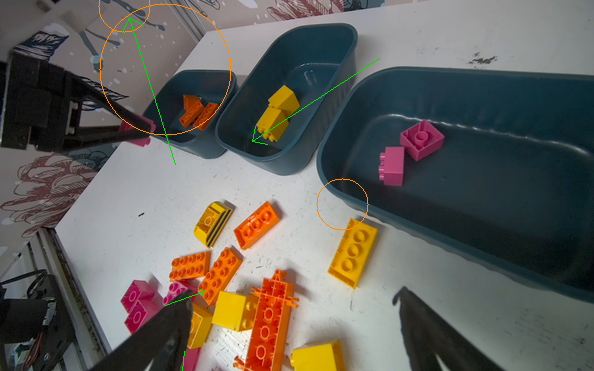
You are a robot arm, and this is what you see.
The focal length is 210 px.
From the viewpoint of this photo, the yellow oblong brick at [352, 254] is 9.0 inches away.
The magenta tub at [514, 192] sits 7.9 inches from the camera.
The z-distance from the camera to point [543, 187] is 7.7 inches.
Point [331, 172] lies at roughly 9.8 inches from the camera.
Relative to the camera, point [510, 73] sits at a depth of 7.4 inches.
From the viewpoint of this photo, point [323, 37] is 13.8 inches away.
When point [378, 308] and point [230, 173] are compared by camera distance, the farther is point [230, 173].
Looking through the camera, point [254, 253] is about 11.3 inches away.
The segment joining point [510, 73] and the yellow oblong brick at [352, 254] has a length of 8.5 inches.
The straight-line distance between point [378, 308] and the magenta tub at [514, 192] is 6.7 inches.
